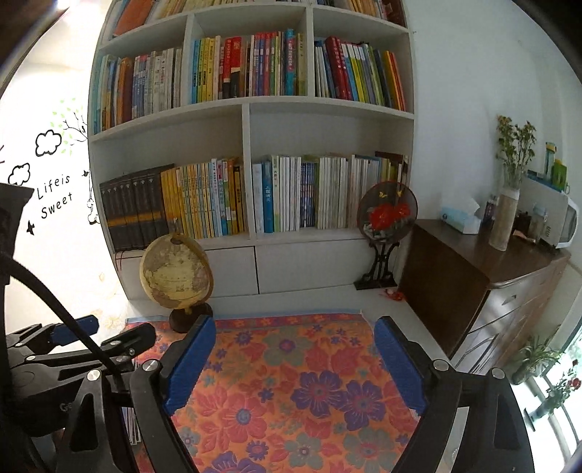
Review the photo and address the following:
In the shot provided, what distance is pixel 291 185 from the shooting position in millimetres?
619

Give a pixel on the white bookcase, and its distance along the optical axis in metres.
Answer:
[251, 105], 0.474 metres

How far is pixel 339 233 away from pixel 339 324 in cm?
27.3

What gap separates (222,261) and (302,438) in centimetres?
51.8

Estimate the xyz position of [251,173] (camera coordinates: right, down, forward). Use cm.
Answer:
(-10.8, -21.8, 53.9)

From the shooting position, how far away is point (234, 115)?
61.7 cm

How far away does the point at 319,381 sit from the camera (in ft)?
1.409

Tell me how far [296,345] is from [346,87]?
0.705 metres

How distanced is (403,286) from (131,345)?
783 mm

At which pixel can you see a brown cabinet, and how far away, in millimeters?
(484,277), 370 millimeters

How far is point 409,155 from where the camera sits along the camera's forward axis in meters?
0.580

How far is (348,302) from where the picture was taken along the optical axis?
0.672 m

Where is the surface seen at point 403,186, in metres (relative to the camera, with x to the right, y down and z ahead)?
(0.317, -0.207, 0.570)

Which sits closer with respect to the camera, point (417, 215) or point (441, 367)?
point (441, 367)

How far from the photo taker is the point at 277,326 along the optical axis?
1.921 feet

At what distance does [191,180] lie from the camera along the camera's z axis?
0.559m

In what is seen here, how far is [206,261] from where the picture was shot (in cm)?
49.8

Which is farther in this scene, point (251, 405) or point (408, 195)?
point (408, 195)

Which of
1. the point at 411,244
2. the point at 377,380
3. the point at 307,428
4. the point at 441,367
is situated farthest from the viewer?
the point at 411,244
